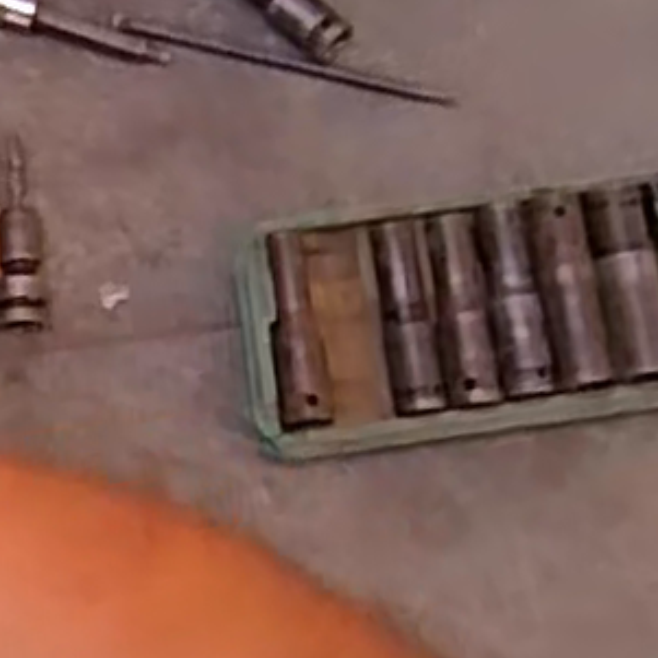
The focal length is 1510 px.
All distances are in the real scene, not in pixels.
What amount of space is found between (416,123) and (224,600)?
39.8cm

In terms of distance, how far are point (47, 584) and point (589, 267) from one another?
39.1 centimetres

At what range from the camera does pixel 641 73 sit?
0.66 m

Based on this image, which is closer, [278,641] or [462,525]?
[278,641]

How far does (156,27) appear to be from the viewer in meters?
0.66

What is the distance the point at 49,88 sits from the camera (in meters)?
0.64

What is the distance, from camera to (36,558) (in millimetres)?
270

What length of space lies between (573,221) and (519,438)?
9.1 cm

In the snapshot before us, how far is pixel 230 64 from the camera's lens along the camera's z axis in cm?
65.5

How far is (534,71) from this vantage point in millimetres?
659

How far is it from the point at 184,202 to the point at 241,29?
0.08 m

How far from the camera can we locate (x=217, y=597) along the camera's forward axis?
28.8cm

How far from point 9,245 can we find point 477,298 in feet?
0.63

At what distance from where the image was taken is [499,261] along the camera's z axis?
2.046 ft

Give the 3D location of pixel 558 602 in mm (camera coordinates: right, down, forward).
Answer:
(92, 109, 630)

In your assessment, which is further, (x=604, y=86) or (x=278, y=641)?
(x=604, y=86)

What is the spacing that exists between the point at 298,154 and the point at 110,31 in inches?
3.89

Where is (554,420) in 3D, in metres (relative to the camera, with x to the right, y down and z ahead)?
(0.089, 0.036, 0.619)

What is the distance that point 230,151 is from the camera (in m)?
0.65

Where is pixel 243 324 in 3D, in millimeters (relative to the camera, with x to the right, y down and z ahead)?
(-36, -2, 632)
